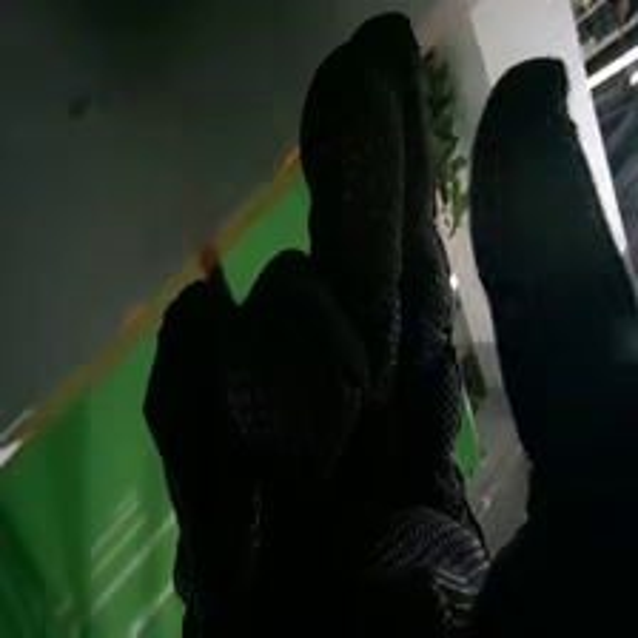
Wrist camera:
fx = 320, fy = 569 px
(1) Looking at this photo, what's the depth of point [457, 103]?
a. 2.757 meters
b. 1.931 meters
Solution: a.
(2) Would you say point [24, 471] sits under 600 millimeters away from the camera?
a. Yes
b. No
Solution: b.
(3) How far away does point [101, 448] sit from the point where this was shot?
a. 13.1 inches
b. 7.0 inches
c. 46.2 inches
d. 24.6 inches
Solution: c.
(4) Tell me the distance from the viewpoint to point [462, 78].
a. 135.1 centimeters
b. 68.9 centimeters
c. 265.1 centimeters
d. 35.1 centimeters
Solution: c.
